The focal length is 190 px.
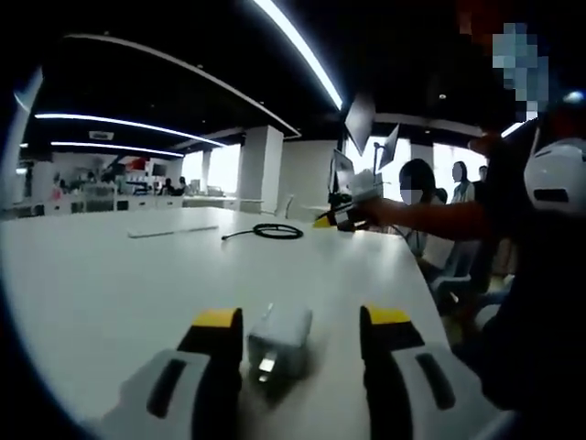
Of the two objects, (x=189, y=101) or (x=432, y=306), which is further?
(x=189, y=101)

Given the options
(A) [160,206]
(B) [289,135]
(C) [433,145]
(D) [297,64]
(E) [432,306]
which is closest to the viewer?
(E) [432,306]

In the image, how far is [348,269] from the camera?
32.9cm

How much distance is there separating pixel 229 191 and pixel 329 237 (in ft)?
18.778

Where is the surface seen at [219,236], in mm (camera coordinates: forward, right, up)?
(467, -200, -42)

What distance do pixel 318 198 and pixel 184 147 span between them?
527.9 cm

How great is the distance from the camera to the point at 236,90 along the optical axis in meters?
2.710

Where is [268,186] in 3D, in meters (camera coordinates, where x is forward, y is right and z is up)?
(4.639, -0.699, 0.827)

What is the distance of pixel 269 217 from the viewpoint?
38.71 inches

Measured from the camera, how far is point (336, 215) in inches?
18.72

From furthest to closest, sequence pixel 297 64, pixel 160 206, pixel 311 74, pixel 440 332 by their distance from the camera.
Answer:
pixel 311 74
pixel 297 64
pixel 160 206
pixel 440 332

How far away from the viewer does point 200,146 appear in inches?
236.12

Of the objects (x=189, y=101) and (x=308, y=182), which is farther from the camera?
(x=308, y=182)

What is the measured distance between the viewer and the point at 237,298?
0.197m

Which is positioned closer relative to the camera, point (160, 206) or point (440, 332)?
point (440, 332)

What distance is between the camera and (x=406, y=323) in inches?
3.04

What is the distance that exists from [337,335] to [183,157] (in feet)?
26.326

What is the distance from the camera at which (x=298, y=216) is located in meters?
5.434

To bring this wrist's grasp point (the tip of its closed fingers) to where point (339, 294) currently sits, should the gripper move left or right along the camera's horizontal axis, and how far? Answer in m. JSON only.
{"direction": "right", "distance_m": 0.056}

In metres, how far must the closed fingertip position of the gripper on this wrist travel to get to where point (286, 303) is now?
0.087

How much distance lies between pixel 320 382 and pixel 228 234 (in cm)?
44.0

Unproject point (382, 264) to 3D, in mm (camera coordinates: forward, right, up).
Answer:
(361, 173, -89)

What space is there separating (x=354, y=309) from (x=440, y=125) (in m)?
4.681

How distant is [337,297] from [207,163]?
6993mm

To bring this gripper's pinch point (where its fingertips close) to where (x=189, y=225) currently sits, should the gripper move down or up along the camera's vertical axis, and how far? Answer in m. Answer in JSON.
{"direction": "up", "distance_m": 0.036}

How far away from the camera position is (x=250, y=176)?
14.999 ft

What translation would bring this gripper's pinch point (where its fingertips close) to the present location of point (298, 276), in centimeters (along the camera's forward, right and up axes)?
(15.7, 0.3, -3.3)
